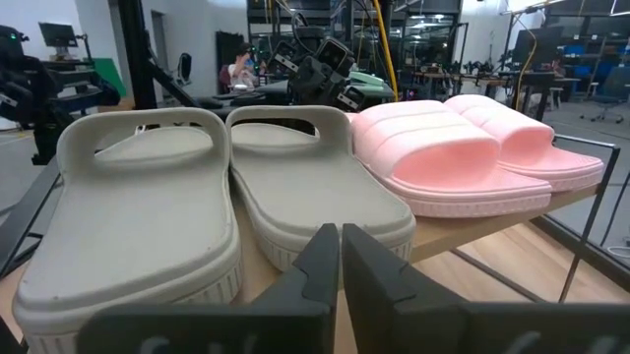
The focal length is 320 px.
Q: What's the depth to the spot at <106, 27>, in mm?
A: About 5308 mm.
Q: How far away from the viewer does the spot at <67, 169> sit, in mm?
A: About 187 mm.
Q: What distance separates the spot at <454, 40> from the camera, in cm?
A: About 475.5 cm.
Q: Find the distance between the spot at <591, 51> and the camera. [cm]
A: About 404.1 cm.
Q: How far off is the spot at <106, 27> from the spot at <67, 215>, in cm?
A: About 666.7 cm.
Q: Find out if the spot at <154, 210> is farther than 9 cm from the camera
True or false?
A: True.
